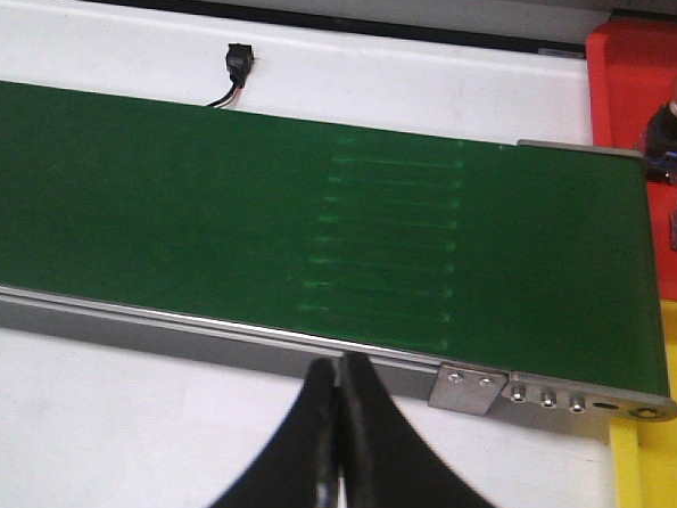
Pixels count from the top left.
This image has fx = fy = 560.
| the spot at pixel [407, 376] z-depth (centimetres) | 31 |
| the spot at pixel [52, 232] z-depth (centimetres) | 34 |
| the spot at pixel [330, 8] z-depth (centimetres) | 51 |
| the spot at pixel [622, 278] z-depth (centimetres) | 30 |
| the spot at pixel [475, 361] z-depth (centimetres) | 28 |
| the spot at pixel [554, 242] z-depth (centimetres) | 31 |
